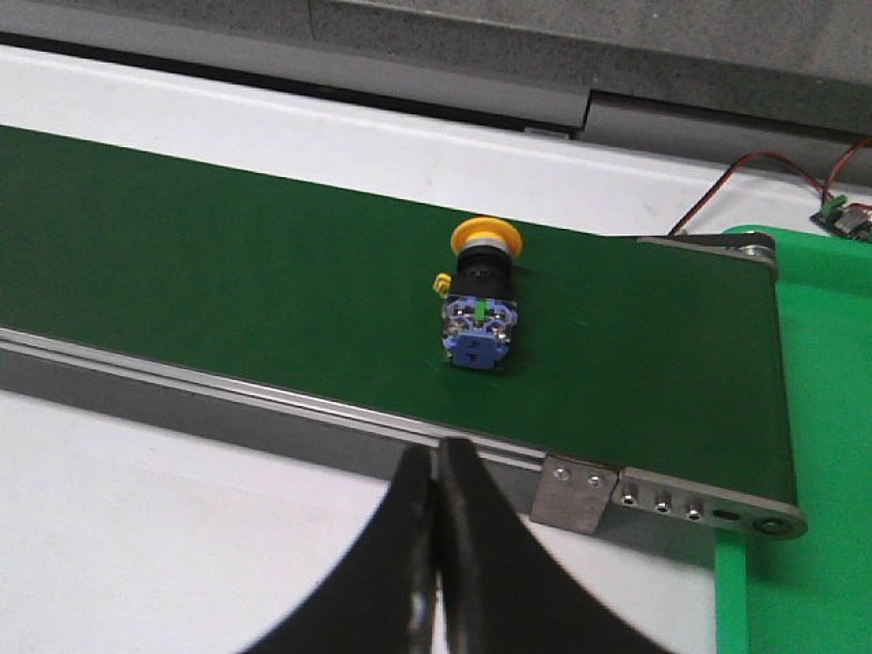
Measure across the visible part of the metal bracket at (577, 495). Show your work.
Real span ≈ 3.3 cm
Edges: (538, 486), (607, 503)
Apparent span = √((607 - 538)² + (503 - 486)²) = 71 px
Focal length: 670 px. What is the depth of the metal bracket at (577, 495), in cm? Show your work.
Distance from the camera = focal length · real span / apparent span = 670 · 3.3 / 71 = 31.1 cm
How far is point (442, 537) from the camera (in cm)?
9.1
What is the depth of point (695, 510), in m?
0.298
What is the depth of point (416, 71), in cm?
55.7
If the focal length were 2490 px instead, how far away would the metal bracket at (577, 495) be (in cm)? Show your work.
Distance from the camera = focal length · real span / apparent span = 2490 · 3.3 / 71 = 115.7 cm
